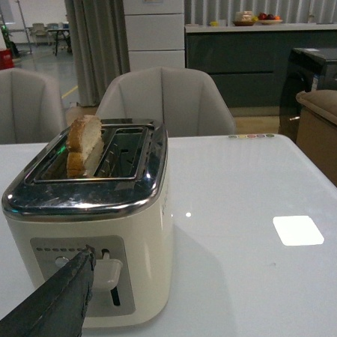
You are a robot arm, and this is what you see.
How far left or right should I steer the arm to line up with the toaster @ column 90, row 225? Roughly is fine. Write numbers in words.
Left by nine centimetres.

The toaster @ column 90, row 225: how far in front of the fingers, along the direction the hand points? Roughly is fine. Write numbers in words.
Twelve centimetres.

